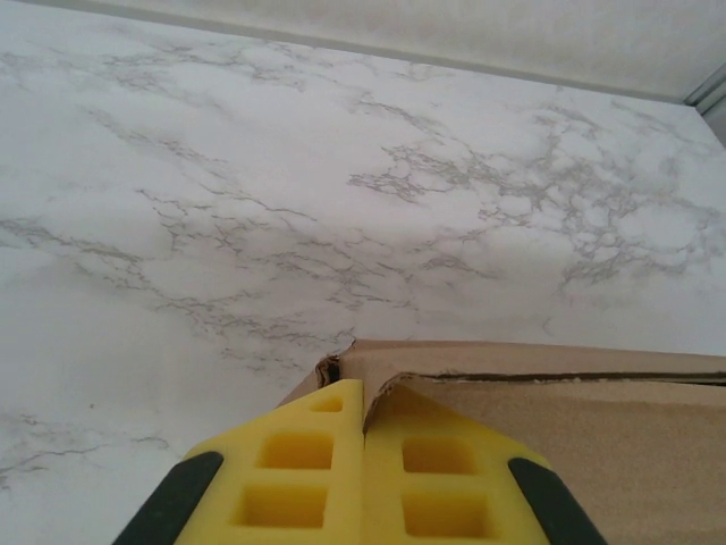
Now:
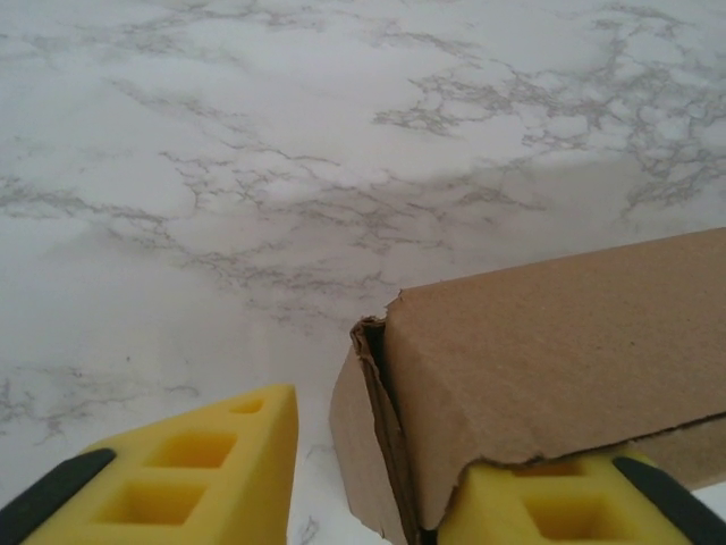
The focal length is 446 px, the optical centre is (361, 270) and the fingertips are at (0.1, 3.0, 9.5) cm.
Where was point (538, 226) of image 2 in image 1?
[491, 293]
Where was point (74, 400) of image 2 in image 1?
[25, 451]
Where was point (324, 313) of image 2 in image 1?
[300, 366]
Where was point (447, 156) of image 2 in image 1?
[414, 221]
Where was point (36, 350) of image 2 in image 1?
out of view
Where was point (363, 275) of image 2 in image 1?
[337, 329]
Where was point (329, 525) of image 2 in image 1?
out of view
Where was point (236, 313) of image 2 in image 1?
[211, 362]
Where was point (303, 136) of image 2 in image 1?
[282, 189]
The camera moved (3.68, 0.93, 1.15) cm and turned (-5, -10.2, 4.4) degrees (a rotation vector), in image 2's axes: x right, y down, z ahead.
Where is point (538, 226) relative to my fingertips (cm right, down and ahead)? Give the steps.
In image 1: (491, 293)
Lens distortion: small
With the camera's turn undone = (491, 293) rotated by (5, 10.2, -4.4) degrees = (583, 240)
Disparity in x = 583 − 538 = 45 px
Pixels from centre = 583 − 361 = 222 px
Depth = (focal length × move right − pixels from centre × move ahead) / disparity = (446 × 3.68 − 222 × 1.15) / 45 = (1641.28 − 255.3) / 45 = 1385.98 / 45 = 30.8 cm
Right of the camera = (x − centre x) × depth / focal length = (538 − 361) × 30.8 / 446 = 12.2 cm
Down from the camera = (y − centre y) × depth / focal length = (226 − 270) × 30.8 / 446 = -3.0 cm
From the fingertips = (right, down, depth) − fingertips = (12.2, -3.0, 30.8) − (0.1, 3.0, 9.5) = (12.1, -6.0, 21.3) cm
If I closed now, would that point be between the fingertips? no
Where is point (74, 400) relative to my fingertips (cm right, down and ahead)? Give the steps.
In image 1: (25, 451)
Lens distortion: small
With the camera's turn undone = (25, 451) rotated by (5, 10.2, -4.4) degrees = (154, 410)
Disparity in x = 154 − 74 = 80 px
Pixels from centre = 154 − 361 = -207 px
Depth = (focal length × move right − pixels from centre × move ahead) / disparity = (446 × 3.68 − (-207) × 1.15) / 80 = (1641.28 − (-238.05)) / 80 = 1879.33 / 80 = 23.5 cm
Right of the camera ≈ -15.4 cm
Down from the camera ≈ 6.9 cm
From the fingertips = (right, down, depth) − fingertips = (-15.4, 6.9, 23.5) − (0.1, 3.0, 9.5) = (-15.5, 3.9, 14.0) cm
If I closed now, would that point be between the fingertips? no
